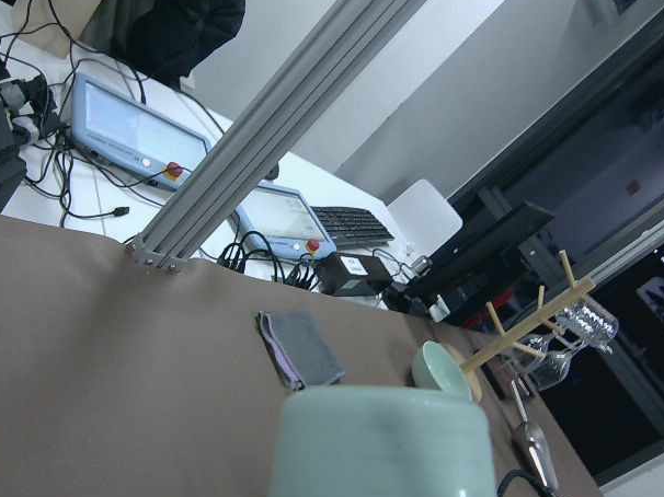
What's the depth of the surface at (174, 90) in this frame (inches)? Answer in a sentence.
Measured from the camera, the surface at (174, 90) is 51.0 inches away.

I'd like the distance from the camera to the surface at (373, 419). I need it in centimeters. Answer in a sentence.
In camera coordinates, the surface at (373, 419) has a depth of 11.3 centimeters.

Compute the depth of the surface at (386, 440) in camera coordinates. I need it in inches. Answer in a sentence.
The depth of the surface at (386, 440) is 4.4 inches.

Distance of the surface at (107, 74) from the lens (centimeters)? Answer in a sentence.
The surface at (107, 74) sits 108.1 centimeters from the camera.

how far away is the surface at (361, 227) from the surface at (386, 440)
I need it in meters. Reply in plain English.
Straight-line distance, the surface at (386, 440) to the surface at (361, 227): 1.417 meters.

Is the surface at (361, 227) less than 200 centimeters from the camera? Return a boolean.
True

